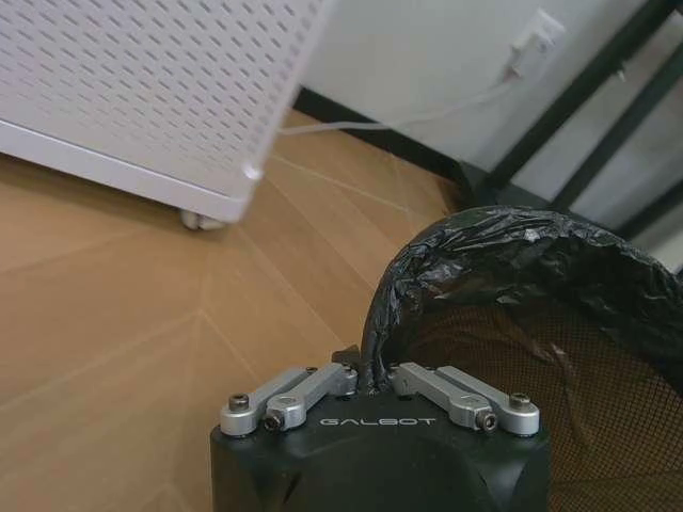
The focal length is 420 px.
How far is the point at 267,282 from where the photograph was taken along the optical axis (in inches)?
23.72

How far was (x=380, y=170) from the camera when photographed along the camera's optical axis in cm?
100.9

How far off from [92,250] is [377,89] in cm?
72.1

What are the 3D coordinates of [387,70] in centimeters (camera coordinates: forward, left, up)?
(94.4, -10.1, 43.3)

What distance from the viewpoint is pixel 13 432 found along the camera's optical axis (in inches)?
13.84

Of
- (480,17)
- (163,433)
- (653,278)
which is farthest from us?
(480,17)

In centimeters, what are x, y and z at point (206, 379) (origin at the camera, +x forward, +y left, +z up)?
(46.4, 15.2, -13.0)

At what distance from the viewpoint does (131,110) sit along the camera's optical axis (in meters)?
0.44

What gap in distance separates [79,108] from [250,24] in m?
0.20

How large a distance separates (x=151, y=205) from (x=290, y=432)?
53.1 centimetres

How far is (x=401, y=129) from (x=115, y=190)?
2.309ft

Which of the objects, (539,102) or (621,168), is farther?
(621,168)

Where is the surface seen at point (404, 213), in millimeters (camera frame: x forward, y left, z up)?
(929, -136, 107)

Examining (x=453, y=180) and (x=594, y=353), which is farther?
(x=453, y=180)

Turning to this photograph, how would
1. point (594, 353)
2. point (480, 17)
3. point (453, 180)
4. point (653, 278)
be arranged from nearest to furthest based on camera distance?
point (653, 278), point (594, 353), point (480, 17), point (453, 180)

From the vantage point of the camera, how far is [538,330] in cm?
26.2

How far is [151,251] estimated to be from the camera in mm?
540

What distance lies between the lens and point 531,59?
915 mm

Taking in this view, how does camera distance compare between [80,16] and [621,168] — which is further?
[621,168]

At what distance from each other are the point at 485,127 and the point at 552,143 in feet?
0.66

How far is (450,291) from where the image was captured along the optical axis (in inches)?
8.92

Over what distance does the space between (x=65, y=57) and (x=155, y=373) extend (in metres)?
0.32

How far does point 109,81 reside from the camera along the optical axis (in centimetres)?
41.5
